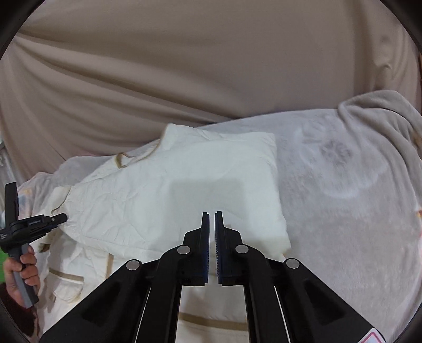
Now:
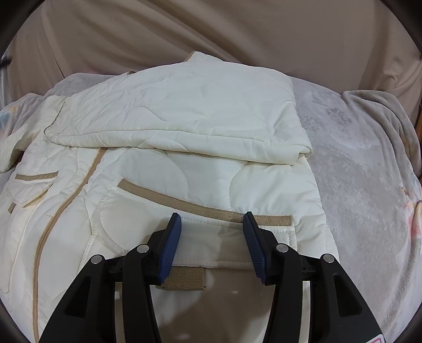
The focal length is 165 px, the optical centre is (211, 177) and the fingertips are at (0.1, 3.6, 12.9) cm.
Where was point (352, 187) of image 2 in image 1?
[345, 258]
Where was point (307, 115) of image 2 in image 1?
[295, 175]
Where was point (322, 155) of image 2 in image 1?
[310, 232]
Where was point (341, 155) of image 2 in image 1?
[337, 218]
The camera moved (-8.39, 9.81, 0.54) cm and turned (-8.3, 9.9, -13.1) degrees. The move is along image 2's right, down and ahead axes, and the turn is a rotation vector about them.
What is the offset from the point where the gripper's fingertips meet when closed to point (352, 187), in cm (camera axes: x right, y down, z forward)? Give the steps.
Same point in image 1: (345, 258)
Lens distortion: too large to triangulate
Estimated depth: about 16.9 cm
Right of the camera: about 20.1 cm
Down from the camera: about 1.5 cm
From the fingertips = (right, down, depth) - fingertips = (20.1, 1.5, 16.9) - (0.1, 3.6, 12.9) = (20.0, -2.1, 4.0) cm
Is that point where the fingertips would close? no
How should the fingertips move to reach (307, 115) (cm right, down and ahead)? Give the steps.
Same point in image 1: (295, 175)
Lens distortion: too large to triangulate
Estimated depth: about 25.3 cm
Right of the camera: about 17.9 cm
Down from the camera: about -11.5 cm
From the fingertips = (right, down, depth) - fingertips = (17.9, -11.5, 25.3) - (0.1, 3.6, 12.9) = (17.8, -15.1, 12.4) cm
Is that point where the fingertips would close? no
